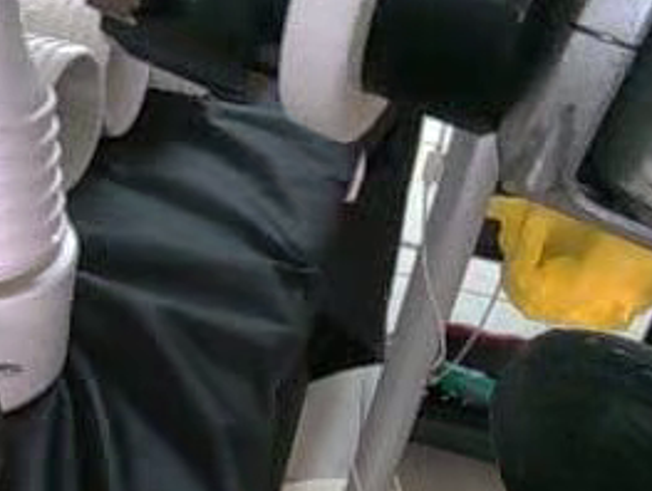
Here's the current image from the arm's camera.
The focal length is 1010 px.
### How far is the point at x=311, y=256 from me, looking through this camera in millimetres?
346

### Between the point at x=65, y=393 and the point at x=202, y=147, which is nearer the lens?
point at x=65, y=393

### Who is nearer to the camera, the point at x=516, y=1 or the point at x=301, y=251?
point at x=516, y=1

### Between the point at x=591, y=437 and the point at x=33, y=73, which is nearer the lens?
point at x=591, y=437

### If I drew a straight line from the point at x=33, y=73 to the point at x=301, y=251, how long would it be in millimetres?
150

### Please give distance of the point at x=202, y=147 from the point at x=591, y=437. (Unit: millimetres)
326

